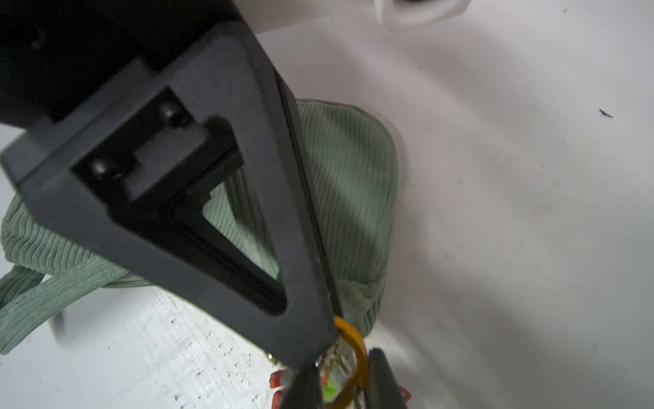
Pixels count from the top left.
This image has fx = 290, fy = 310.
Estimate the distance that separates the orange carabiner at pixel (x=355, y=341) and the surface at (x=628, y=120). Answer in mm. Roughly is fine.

272 mm.

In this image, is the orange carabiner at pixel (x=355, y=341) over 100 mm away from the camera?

No.

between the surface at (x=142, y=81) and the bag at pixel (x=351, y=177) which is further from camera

The bag at pixel (x=351, y=177).

